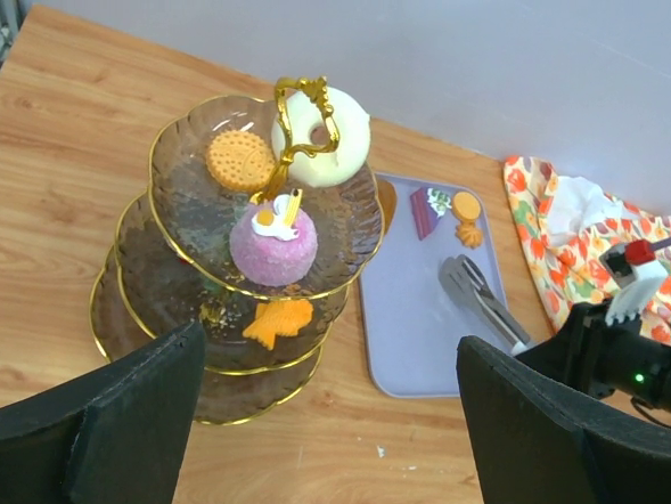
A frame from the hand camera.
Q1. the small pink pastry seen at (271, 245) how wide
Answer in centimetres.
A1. 5.3cm

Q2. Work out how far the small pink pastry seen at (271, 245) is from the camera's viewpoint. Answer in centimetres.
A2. 29.6cm

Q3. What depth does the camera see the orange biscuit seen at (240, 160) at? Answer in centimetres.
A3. 33.3cm

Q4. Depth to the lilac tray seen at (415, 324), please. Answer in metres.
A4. 0.618m

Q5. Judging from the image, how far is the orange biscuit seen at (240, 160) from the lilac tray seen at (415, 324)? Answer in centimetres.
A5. 35.8cm

